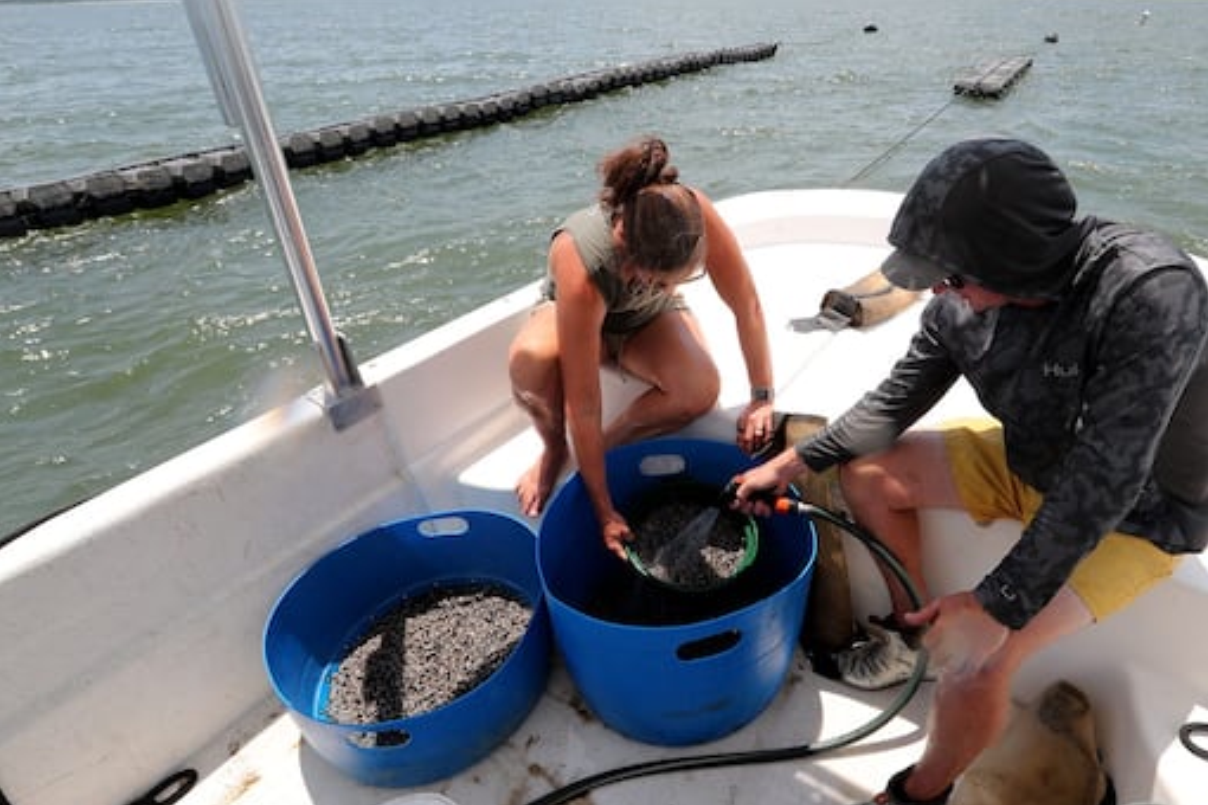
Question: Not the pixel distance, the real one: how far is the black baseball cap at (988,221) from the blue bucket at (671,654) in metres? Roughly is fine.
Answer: 0.9 metres

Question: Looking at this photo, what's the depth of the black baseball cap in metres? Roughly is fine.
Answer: 1.2 metres

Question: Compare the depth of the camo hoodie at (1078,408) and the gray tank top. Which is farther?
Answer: The gray tank top

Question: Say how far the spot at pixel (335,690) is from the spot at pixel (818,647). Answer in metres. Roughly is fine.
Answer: 1.0 metres

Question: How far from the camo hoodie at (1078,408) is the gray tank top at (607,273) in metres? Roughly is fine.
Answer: 0.9 metres

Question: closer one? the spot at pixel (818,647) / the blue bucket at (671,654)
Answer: The blue bucket at (671,654)

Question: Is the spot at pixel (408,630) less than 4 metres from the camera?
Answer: Yes

